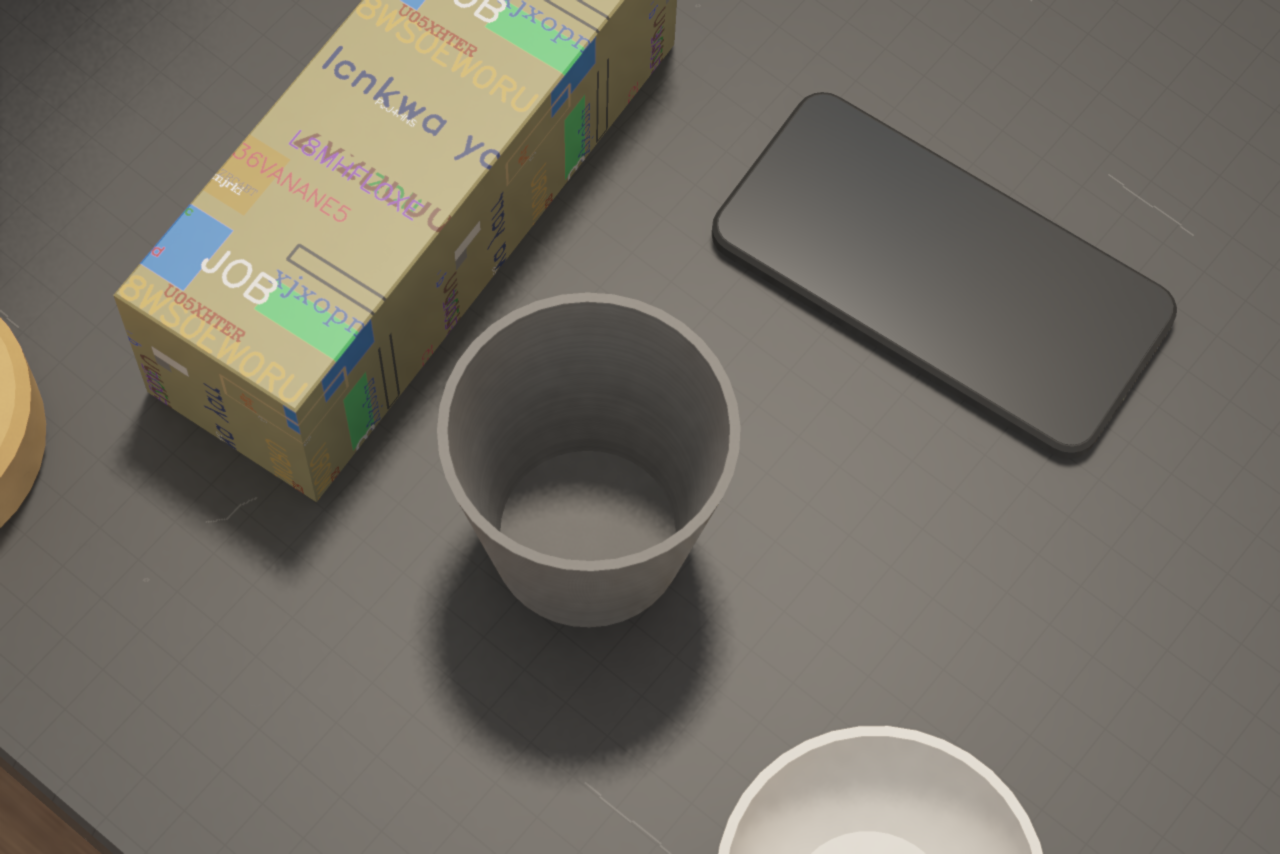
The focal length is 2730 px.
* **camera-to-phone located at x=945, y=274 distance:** 900 mm
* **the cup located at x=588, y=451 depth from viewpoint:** 876 mm
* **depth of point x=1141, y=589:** 866 mm
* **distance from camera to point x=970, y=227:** 907 mm
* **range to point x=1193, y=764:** 843 mm
